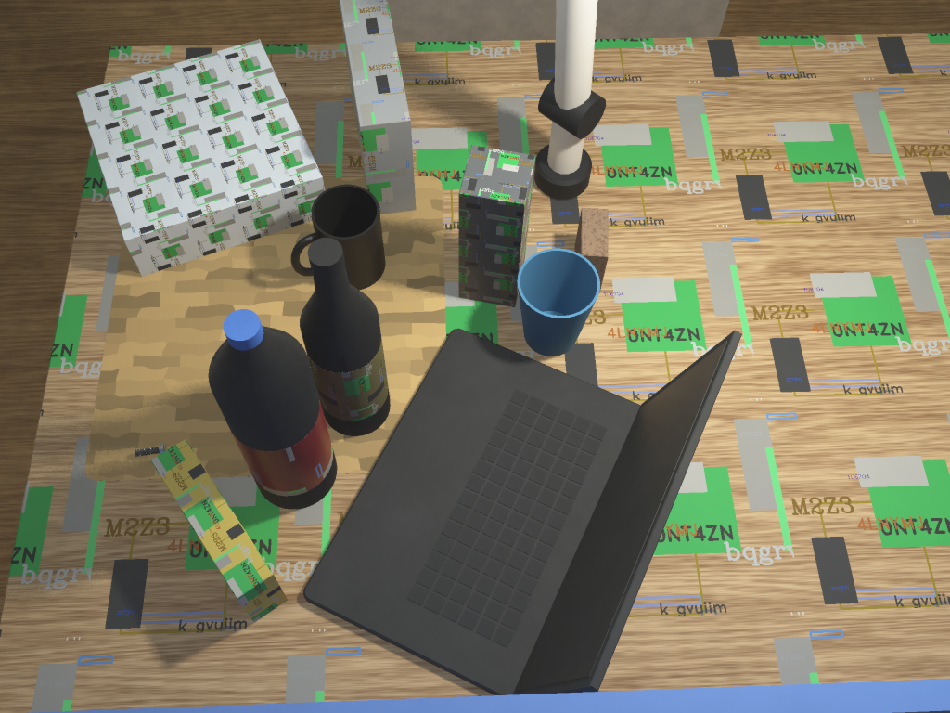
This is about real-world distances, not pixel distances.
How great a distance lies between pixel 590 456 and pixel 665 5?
170.3 cm

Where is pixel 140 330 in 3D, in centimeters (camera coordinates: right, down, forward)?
(-39.1, -3.1, 115.7)

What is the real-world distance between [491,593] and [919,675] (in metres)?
0.43

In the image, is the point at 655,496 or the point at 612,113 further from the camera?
the point at 612,113

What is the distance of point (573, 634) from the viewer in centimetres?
86.9

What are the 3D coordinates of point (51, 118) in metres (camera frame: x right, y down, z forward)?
(-1.026, -0.576, 2.397)

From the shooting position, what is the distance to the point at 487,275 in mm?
1130

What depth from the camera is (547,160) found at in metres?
1.24

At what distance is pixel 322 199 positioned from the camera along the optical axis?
1129 mm

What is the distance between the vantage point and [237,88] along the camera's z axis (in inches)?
48.83

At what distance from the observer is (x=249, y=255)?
1.21 m

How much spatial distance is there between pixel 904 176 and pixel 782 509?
0.51m

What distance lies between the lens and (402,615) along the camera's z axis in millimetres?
989

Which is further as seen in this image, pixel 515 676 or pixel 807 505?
pixel 807 505

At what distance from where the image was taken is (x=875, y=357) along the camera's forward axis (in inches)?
45.44

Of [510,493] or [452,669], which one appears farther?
[510,493]

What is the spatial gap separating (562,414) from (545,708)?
48.4 centimetres
